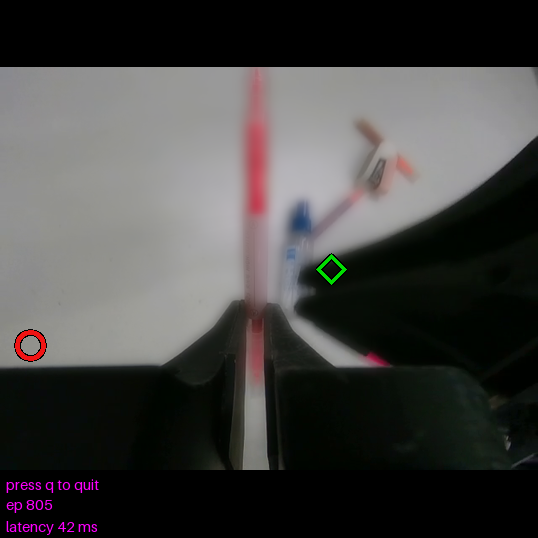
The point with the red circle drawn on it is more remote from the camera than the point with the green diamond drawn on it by 145 mm.
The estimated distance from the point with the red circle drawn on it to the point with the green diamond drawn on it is 307 mm.
